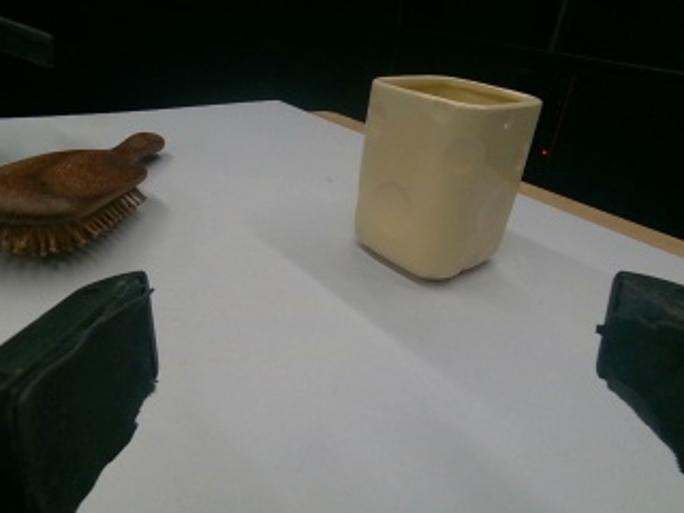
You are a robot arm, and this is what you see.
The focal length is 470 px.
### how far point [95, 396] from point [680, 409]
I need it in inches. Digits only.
3.4

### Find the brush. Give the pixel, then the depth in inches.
[45, 197], 9.6 inches

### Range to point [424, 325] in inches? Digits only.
10.0

